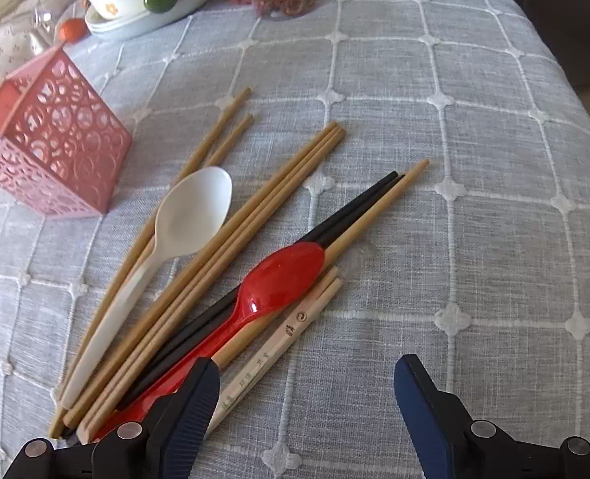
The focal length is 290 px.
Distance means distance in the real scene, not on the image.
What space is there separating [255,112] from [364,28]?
0.406 feet

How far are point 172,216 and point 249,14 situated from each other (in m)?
0.23

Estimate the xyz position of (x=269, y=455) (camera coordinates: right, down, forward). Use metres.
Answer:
(-0.012, 0.097, 0.131)

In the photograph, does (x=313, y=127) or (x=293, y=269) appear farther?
(x=313, y=127)

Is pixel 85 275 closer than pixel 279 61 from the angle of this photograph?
Yes

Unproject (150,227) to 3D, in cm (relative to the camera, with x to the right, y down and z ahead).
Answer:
(-8.5, -0.8, 18.7)

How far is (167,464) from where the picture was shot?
6.2 cm

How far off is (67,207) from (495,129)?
289mm

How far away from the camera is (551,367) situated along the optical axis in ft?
0.39

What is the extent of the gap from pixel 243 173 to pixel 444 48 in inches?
7.24

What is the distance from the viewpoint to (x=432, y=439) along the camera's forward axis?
7.0 centimetres

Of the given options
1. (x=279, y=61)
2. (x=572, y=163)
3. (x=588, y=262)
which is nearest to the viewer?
(x=588, y=262)

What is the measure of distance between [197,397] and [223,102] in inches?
7.88

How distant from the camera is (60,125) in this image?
0.516ft

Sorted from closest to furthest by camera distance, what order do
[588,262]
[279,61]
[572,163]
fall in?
[588,262] < [572,163] < [279,61]

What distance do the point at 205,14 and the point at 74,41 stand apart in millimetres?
223

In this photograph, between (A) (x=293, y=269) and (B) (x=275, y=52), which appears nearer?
(A) (x=293, y=269)

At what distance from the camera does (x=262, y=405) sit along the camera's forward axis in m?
0.14

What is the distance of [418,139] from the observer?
0.19 m

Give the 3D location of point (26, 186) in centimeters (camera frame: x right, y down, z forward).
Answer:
(-17.6, -3.9, 16.8)

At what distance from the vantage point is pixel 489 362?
0.13 metres

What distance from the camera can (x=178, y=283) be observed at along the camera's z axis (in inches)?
6.56

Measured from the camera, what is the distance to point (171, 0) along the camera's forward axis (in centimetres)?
22.5
